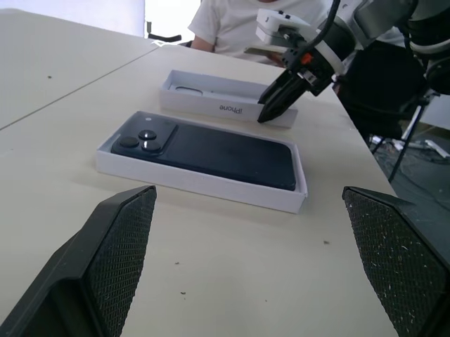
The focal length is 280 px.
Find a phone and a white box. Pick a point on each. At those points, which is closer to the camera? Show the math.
Phone: at (153, 138), depth: about 25.0 cm
White box: at (221, 104), depth: about 37.6 cm
Depths: 25.0 < 37.6
Closer: phone
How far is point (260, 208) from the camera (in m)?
0.243
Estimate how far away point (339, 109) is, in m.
0.508
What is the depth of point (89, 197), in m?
0.218
